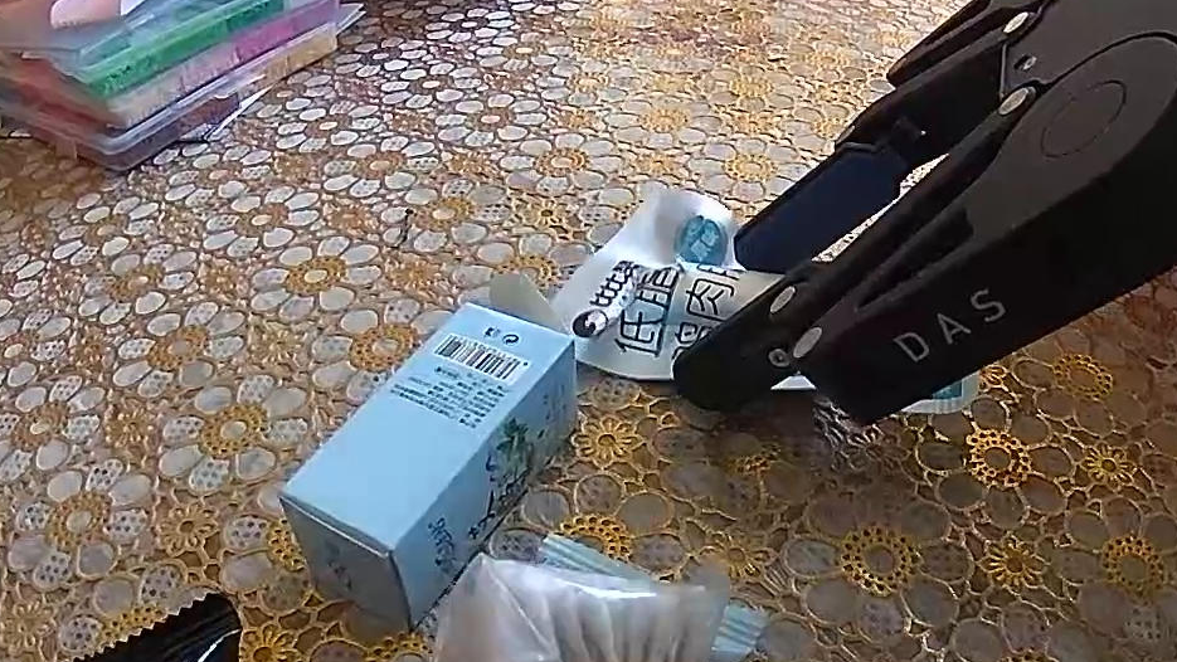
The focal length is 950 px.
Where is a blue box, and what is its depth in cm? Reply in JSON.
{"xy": [403, 496], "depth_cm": 18.4}
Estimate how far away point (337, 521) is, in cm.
18.1
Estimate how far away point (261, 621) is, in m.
0.202
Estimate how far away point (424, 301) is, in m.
0.274
